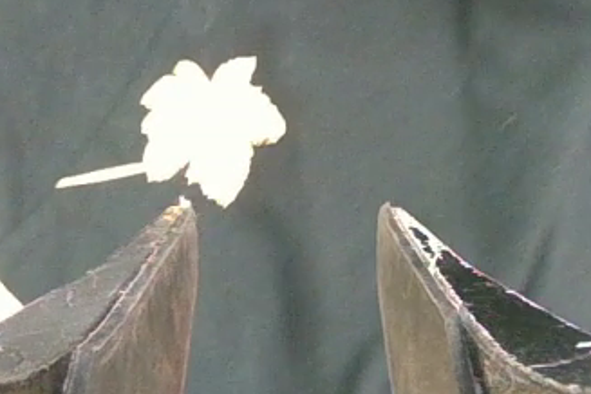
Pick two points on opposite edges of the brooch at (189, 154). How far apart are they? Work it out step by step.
Physical size ≈ 3.9 cm
Endpoints: (145, 111), (235, 198)
Apparent size = sqrt((235 - 145)^2 + (198 - 111)^2) = 125 px
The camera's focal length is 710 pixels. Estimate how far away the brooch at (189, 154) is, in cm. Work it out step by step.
Depth = focal length * physical size / apparent size = 710 * 3.9 / 125 = 22.2 cm
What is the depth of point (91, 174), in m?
0.222
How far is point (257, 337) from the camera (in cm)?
23.0
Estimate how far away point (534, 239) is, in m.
0.217
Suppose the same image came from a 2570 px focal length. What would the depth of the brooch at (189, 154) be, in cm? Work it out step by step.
Depth = focal length * physical size / apparent size = 2570 * 3.9 / 125 = 80.2 cm
